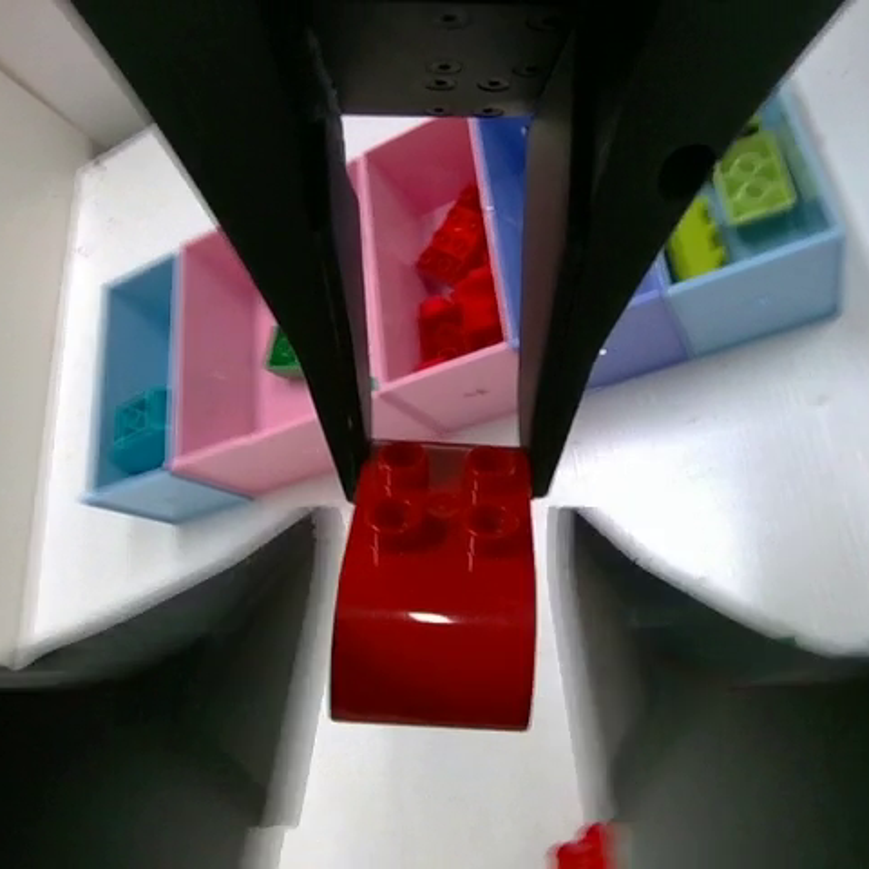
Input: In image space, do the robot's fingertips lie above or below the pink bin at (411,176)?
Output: Below.
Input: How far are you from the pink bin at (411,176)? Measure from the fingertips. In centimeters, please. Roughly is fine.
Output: 35 centimeters.
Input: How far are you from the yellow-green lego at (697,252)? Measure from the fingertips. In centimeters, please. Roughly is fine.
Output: 26 centimeters.
